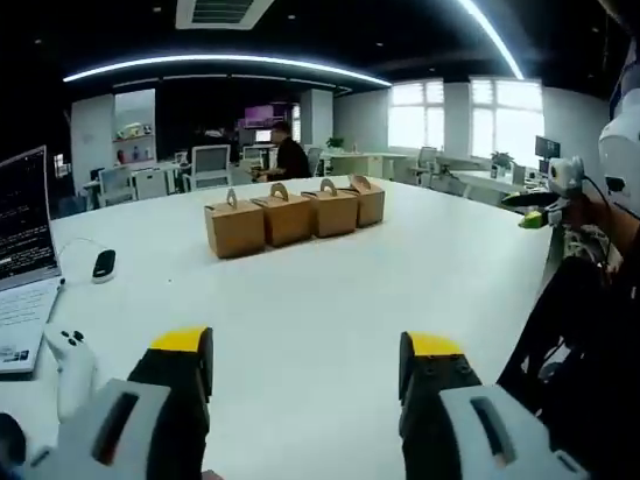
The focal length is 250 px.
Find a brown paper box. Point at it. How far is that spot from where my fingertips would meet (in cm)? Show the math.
Where the fingertips would meet: pixel (295, 315), depth ≈ 12.4 cm
Brown paper box: pixel (286, 211), depth ≈ 48.0 cm
Ahead = object depth − fingertip depth = 48.0 − 12.4 = 35.6 cm
Right of the fingertips ≈ -2.5 cm
Down from the fingertips ≈ -6.9 cm
Distance = √(ahead² + right² + down²) = √(35.6² + (-2.5)² + (-6.9)²) = 36.3 cm
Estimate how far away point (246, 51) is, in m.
3.327
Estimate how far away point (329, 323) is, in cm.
27.3
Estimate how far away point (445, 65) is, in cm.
350.1
